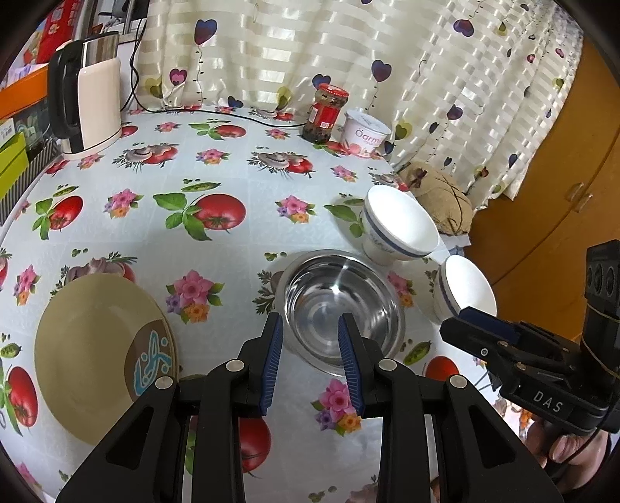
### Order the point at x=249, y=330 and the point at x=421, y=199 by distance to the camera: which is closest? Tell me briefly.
Going with the point at x=249, y=330.

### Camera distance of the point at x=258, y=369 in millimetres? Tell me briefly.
77 millimeters.

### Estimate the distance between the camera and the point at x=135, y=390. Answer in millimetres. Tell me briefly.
122 millimeters, roughly.

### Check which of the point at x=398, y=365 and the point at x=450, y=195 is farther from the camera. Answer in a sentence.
The more distant is the point at x=450, y=195.

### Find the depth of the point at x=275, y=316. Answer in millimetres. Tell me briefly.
114 millimeters.

